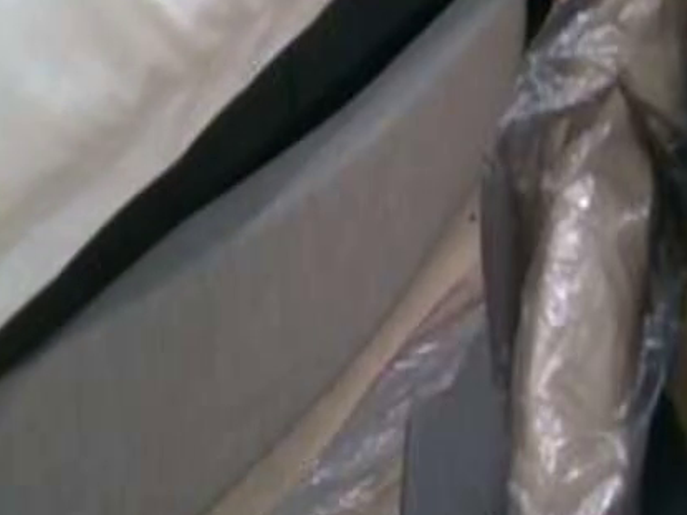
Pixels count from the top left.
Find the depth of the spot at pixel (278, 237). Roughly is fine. 0.75 m
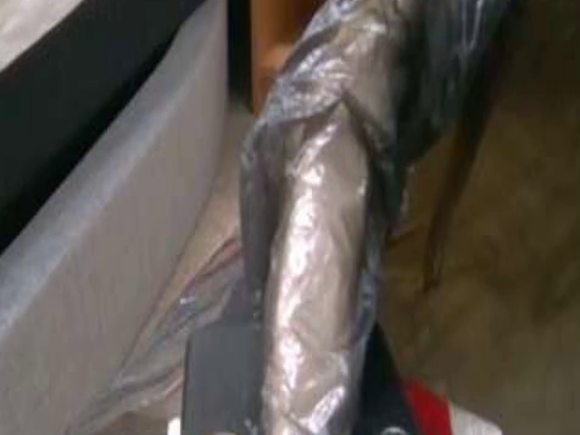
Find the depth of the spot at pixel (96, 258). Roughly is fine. 0.60 m
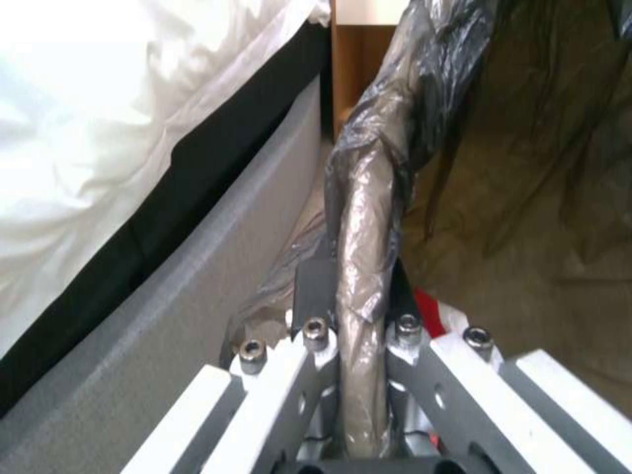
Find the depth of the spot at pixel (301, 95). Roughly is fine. 0.85 m
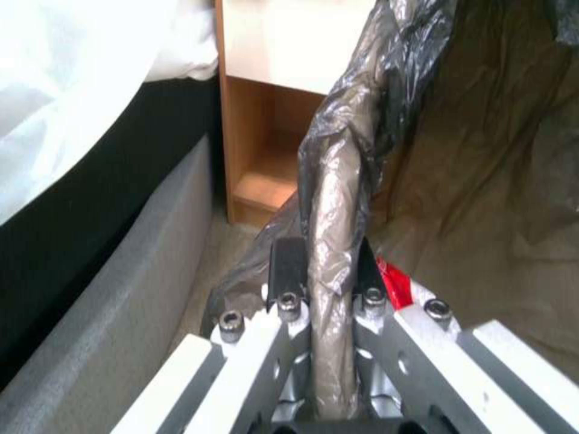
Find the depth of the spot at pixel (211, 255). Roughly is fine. 0.64 m
